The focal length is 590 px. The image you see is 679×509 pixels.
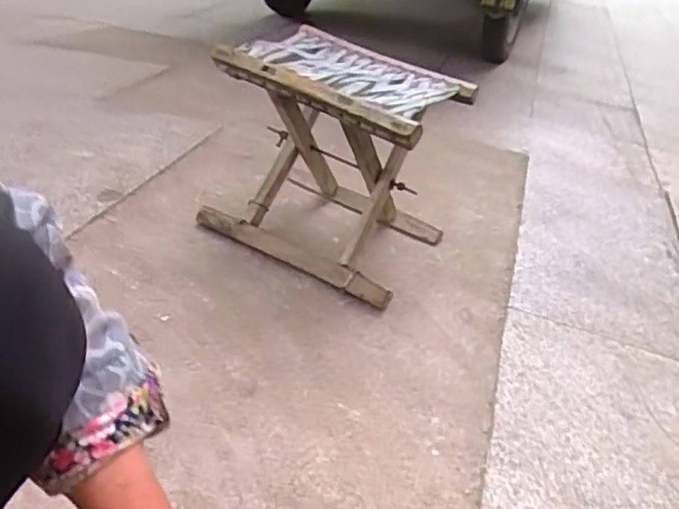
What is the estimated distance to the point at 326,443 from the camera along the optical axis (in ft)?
2.064

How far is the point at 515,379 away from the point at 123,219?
2.122 feet

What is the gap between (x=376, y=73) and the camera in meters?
0.969

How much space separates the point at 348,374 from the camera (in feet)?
2.370

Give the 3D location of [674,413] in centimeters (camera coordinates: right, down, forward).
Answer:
(42.0, 20.0, 74.5)

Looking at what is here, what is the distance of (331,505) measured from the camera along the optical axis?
22.41 inches

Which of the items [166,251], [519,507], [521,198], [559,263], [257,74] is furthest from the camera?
[521,198]

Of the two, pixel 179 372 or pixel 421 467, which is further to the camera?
pixel 179 372

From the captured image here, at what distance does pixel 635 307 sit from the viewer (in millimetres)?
942

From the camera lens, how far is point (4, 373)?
8.95 inches

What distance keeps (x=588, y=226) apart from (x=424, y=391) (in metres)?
0.623

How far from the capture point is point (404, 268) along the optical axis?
3.213ft

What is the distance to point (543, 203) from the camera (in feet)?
4.016

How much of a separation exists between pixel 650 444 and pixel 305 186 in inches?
31.30

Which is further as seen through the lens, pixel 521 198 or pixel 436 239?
pixel 521 198

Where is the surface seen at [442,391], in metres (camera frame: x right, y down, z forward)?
(0.126, 0.169, 0.729)

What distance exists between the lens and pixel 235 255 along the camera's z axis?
3.088ft

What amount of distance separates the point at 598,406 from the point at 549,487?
16.2 cm

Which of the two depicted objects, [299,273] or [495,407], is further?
[299,273]

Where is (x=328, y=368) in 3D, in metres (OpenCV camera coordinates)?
(-0.014, 0.139, 0.721)

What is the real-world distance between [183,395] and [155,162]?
2.136 feet

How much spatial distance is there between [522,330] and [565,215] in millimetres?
421

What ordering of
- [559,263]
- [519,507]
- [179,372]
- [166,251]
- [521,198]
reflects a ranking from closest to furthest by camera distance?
[519,507] → [179,372] → [166,251] → [559,263] → [521,198]
